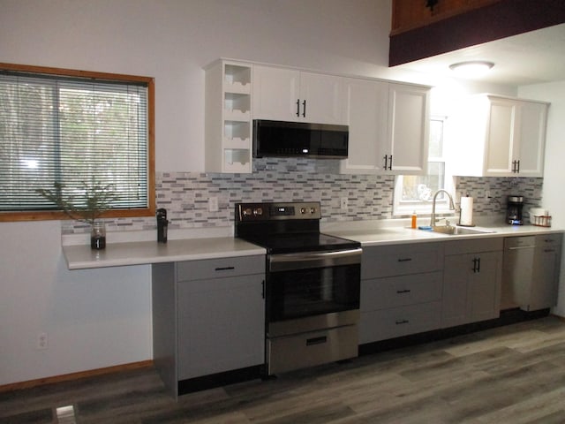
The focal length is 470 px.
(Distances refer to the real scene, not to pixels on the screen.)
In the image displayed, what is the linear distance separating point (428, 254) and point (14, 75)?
3.17 m

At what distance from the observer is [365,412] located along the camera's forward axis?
2.77m

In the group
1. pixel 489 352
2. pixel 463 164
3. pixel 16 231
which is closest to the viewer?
pixel 16 231

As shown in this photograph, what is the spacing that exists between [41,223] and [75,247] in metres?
0.26

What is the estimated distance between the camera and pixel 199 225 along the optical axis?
3438 millimetres

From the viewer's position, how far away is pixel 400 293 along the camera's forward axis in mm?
3617

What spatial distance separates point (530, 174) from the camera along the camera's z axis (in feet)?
15.6

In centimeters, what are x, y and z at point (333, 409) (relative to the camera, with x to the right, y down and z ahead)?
(30, 118, 279)

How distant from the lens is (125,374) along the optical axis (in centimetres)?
321

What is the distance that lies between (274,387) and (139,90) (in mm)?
2190

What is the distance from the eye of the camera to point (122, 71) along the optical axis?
3117mm

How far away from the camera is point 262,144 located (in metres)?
3.22

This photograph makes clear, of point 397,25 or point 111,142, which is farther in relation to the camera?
point 397,25

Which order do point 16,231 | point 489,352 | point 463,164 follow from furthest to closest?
1. point 463,164
2. point 489,352
3. point 16,231

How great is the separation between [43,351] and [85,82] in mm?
1766

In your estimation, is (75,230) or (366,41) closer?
(75,230)

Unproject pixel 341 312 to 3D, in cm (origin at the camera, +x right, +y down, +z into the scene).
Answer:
(41, 70, 329)

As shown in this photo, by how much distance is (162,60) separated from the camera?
10.6ft

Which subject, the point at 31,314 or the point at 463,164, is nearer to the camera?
the point at 31,314

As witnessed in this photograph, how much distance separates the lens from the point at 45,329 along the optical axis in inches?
119

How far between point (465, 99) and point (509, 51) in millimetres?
996

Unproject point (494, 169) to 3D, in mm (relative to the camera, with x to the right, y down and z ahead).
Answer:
(2064, -416, 4543)

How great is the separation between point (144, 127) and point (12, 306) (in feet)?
4.69
